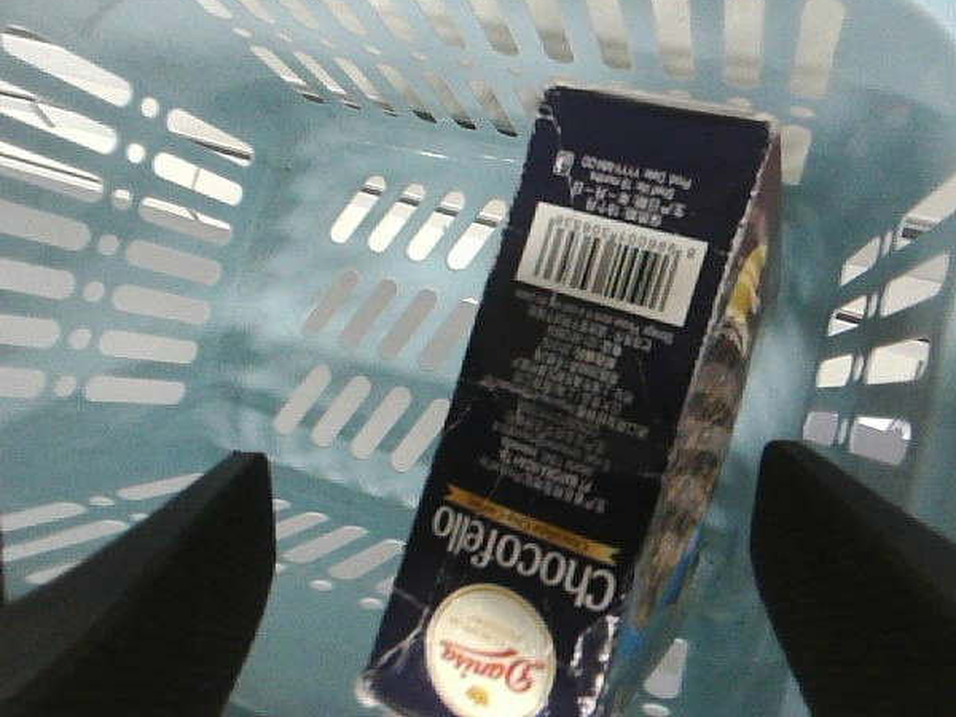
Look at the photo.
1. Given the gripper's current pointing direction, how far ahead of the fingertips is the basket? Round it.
around 10 in
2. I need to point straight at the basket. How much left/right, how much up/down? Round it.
left by 4 in / up by 1 in
